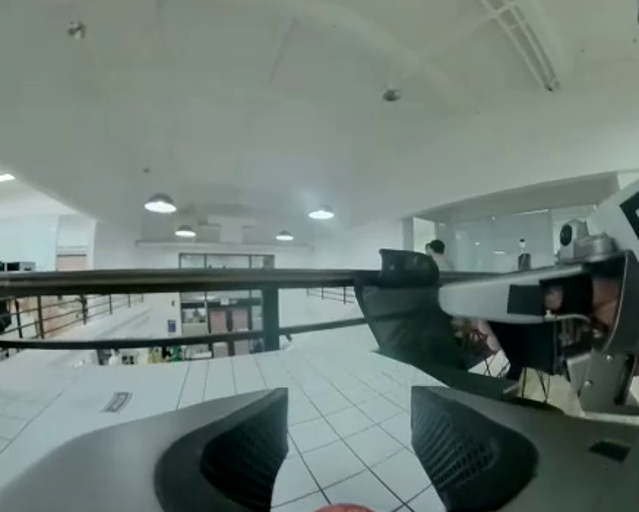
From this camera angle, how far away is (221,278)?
71.4 centimetres

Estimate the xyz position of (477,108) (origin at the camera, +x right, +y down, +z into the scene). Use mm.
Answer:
(2301, -2344, 2567)

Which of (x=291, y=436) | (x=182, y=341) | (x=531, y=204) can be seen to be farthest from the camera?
(x=531, y=204)

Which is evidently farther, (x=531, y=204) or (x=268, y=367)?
(x=531, y=204)

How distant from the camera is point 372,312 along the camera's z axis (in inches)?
30.95

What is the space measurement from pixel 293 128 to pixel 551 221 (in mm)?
5019

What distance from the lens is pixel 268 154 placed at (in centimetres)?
423.1

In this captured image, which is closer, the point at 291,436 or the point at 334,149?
the point at 291,436

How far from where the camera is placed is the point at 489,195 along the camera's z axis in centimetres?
260.2

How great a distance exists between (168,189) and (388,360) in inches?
239.46

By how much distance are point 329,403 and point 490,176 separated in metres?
3.50

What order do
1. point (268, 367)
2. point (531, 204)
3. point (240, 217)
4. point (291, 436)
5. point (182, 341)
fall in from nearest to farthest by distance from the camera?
point (291, 436) < point (268, 367) < point (182, 341) < point (531, 204) < point (240, 217)

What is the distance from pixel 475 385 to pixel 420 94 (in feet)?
12.01

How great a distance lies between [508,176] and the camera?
7.537 feet

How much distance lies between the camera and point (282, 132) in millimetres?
3669

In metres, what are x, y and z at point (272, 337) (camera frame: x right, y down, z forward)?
(-0.179, 0.298, 0.787)

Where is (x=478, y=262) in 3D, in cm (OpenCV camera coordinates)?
(342.2, 7.8, 402.9)

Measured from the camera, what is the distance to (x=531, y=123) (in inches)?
75.52

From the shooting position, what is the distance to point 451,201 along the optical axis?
306.3cm

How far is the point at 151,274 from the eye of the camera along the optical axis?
2.062 ft

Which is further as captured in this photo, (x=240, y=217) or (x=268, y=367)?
(x=240, y=217)

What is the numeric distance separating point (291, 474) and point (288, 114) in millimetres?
4009

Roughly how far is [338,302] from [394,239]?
8.570 ft
